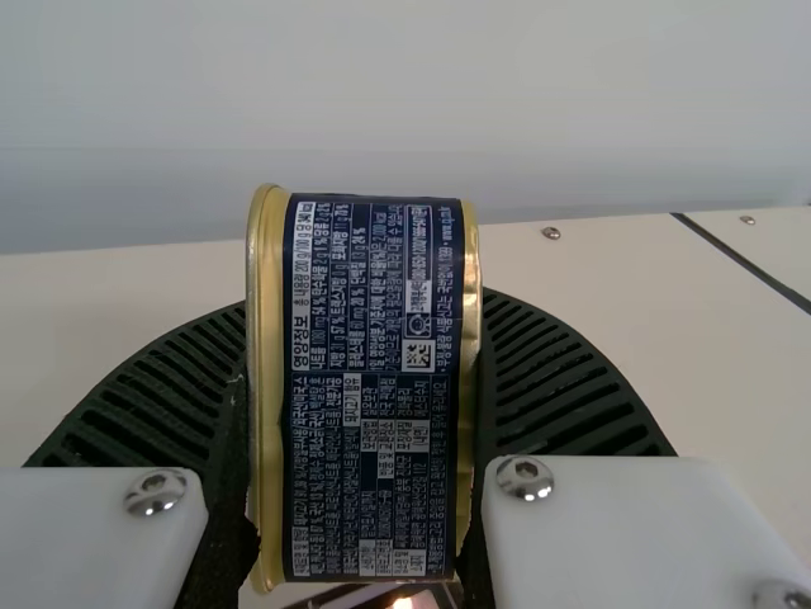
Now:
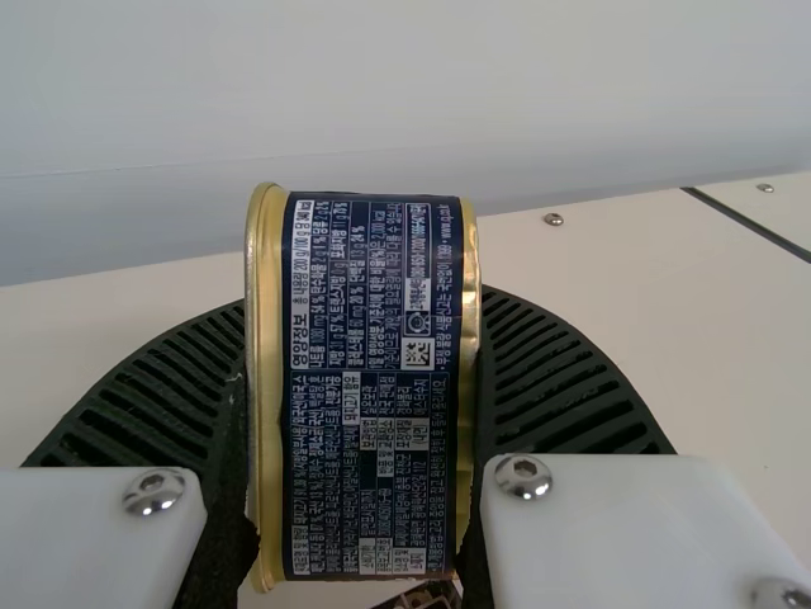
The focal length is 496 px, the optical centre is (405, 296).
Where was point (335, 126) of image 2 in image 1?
[355, 128]
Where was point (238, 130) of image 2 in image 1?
[265, 124]
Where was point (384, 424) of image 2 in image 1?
moved
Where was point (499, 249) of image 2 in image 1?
[501, 257]
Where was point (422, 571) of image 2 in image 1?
moved
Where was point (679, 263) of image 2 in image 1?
[665, 284]
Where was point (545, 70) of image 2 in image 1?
[555, 92]
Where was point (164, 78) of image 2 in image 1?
[201, 69]
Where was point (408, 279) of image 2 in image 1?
moved
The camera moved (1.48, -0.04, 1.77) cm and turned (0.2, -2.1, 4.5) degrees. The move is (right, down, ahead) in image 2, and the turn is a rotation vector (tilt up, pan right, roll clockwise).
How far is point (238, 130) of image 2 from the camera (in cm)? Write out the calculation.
In image 1: (265, 124)
Lens distortion: small
With the camera's turn undone = (265, 124) rotated by (-0.2, 2.1, -4.5) degrees = (272, 138)
Parallax in x = 272 − 238 = 34 px
Pixels from centre = 272 − 405 = -133 px
Depth = (focal length × move right − pixels from centre × move ahead) / parallax = (496 × 1.48 − (-133) × 1.77) / 34 = (734.08 − (-235.41)) / 34 = 969.49 / 34 = 28.5 cm
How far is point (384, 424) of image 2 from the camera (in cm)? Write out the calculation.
In image 1: it moved, so can't triangulate
Depth ≈ 10.2 cm
